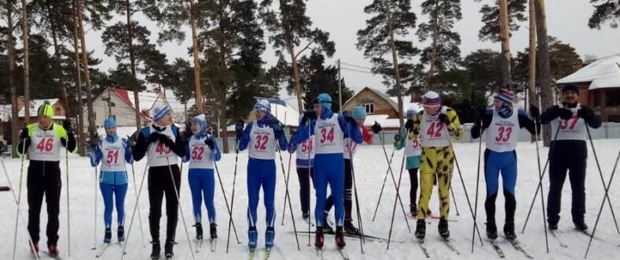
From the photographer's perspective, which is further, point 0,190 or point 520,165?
point 520,165

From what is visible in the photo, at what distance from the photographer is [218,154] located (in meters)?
6.27

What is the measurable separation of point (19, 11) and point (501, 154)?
22639 mm

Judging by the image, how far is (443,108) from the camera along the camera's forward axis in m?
6.71

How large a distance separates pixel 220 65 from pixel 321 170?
826 inches

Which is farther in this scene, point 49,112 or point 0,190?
point 0,190

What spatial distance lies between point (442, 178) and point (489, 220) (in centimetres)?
75

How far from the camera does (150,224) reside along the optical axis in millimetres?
5809

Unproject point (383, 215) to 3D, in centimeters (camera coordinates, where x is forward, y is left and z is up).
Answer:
(875, -121, -144)

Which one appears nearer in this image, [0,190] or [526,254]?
[526,254]

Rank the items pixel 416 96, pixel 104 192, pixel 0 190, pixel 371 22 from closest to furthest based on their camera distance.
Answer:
pixel 104 192, pixel 0 190, pixel 371 22, pixel 416 96

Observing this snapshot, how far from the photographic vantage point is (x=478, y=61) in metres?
55.3

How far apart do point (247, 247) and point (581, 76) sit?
1761 inches

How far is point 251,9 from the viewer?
29.8 meters

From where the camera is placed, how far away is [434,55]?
3355 cm

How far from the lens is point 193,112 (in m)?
47.2

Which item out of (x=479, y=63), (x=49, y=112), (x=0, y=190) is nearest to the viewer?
(x=49, y=112)

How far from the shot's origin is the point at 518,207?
351 inches

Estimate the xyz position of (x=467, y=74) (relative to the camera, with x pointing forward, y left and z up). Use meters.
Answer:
(29.22, -8.68, 3.10)

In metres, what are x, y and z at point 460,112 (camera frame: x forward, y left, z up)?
(39.17, -11.11, 1.34)

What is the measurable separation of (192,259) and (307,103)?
8.02ft

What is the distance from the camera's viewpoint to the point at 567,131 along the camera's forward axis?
22.6 ft

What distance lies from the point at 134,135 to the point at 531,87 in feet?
56.2
